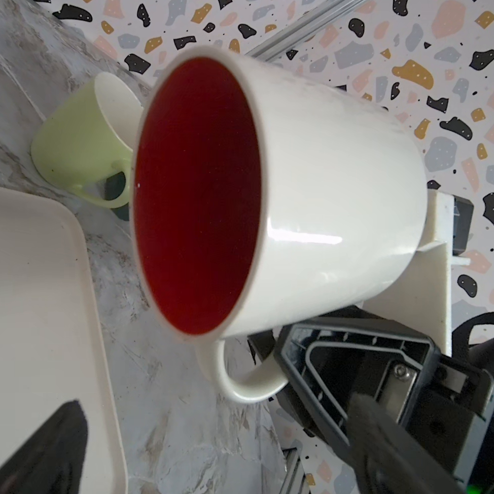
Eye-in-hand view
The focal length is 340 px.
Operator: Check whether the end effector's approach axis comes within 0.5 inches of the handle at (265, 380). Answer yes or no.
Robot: no
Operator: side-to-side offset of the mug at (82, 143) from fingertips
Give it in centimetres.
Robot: 12.5 centimetres to the left
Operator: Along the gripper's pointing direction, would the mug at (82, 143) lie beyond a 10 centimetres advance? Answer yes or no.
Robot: yes
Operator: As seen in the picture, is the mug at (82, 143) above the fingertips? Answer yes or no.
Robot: yes
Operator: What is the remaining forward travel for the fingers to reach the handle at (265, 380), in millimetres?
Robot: 33 millimetres
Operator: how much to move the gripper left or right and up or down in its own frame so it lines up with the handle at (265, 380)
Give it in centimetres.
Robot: 1.8 centimetres to the right / 2.6 centimetres down
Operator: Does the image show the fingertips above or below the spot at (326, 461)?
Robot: above
